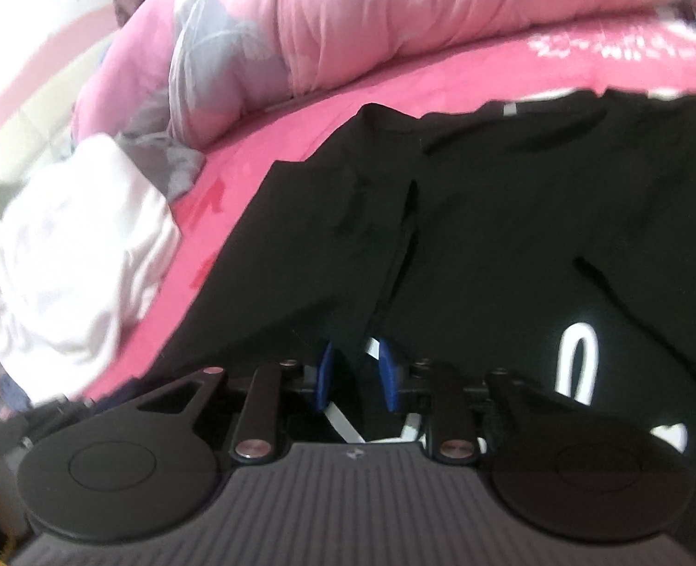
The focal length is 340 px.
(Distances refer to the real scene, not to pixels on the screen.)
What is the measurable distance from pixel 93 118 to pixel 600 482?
0.581 m

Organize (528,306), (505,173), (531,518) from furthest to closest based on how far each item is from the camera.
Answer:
(505,173), (528,306), (531,518)

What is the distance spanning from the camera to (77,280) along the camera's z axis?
276 mm

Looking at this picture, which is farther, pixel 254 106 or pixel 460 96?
pixel 254 106

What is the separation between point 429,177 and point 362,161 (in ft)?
0.163

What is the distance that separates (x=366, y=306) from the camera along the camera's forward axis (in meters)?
0.169

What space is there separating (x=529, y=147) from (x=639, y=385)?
146mm

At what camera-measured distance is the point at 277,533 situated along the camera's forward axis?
0.039 metres

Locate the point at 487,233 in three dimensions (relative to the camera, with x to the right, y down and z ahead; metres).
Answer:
(0.069, -0.024, 0.159)

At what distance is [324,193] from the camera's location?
219 mm

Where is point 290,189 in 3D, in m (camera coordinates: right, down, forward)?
(-0.041, -0.066, 0.236)

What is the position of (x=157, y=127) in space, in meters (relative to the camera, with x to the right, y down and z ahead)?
(-0.255, -0.202, 0.374)

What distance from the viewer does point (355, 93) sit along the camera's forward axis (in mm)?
320

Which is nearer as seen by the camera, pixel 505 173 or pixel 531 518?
pixel 531 518

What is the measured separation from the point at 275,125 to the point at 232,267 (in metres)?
0.215

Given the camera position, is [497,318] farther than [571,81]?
No

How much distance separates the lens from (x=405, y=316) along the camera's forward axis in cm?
15.9

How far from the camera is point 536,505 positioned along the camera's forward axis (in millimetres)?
41

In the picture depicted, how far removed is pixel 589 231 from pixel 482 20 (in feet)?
0.864

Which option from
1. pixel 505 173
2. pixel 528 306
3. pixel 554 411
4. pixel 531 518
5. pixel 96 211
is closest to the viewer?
pixel 531 518

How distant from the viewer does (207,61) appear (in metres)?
0.294

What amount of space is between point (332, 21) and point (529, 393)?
0.338m

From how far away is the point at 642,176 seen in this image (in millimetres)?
125
